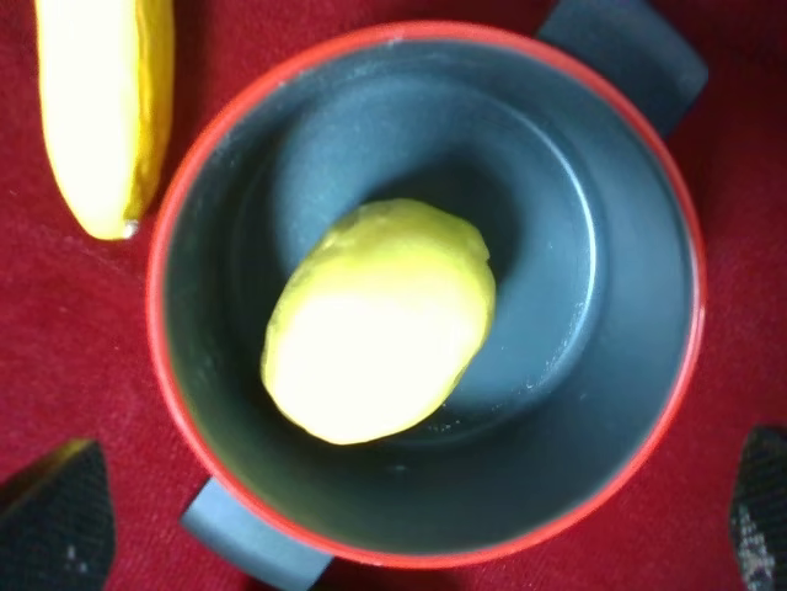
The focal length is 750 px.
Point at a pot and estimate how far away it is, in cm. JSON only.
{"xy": [640, 369], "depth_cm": 22.6}
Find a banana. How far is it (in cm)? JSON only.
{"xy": [105, 111], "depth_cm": 23.5}
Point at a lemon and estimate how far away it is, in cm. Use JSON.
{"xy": [379, 320], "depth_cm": 20.6}
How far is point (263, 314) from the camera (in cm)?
26.4
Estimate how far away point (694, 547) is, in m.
0.286
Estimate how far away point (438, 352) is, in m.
0.209
